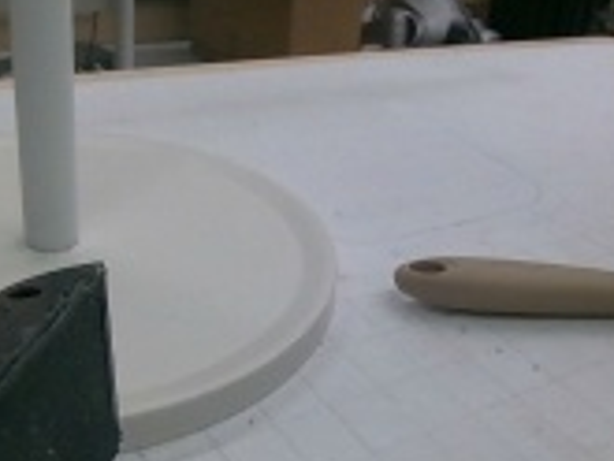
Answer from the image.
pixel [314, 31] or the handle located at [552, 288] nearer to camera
handle located at [552, 288]

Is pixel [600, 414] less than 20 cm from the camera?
No.

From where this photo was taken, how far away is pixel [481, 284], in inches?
11.6

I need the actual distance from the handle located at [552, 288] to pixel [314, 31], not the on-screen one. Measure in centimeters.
211.1

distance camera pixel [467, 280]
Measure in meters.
0.295

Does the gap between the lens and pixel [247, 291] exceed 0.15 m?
Yes.

